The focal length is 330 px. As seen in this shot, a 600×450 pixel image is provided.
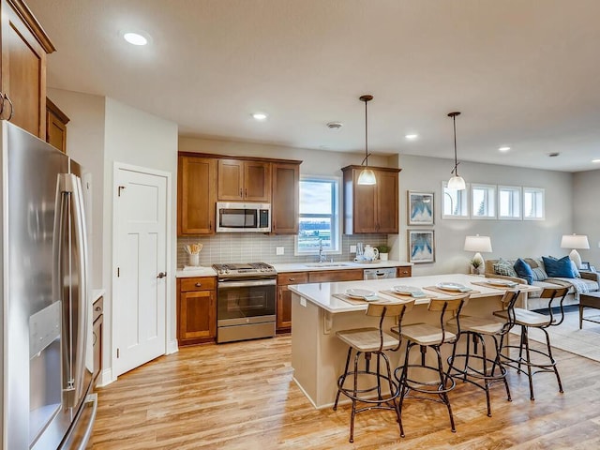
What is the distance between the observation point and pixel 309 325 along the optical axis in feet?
9.15

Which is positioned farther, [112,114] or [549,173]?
[549,173]

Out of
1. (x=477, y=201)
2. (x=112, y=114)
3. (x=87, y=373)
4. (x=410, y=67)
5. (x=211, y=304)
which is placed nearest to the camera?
(x=87, y=373)

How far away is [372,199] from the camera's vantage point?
5.33 m

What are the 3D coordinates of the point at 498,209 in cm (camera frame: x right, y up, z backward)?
(392, 31, -656)

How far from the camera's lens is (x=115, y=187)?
3.14 metres

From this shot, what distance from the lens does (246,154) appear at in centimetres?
489

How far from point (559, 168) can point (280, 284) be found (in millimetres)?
6468

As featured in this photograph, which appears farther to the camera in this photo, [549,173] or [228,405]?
[549,173]

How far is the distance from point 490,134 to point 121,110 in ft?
14.7

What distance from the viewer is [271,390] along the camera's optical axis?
2.95 metres

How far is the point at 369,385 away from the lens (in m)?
2.77

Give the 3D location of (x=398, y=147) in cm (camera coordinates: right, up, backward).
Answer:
(155, 121, -521)

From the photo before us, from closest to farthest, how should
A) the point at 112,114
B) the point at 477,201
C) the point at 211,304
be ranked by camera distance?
the point at 112,114 → the point at 211,304 → the point at 477,201

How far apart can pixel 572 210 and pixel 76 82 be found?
9179 millimetres

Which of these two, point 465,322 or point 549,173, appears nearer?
point 465,322

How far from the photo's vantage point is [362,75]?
2.71 meters

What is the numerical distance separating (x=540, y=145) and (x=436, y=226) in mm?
1942

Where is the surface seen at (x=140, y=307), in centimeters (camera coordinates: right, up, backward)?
(-167, -86, -347)

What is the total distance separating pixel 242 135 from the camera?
4.51 metres

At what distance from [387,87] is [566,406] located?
3.03 metres

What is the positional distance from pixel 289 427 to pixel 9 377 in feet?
6.34

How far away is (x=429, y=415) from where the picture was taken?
2.54 m
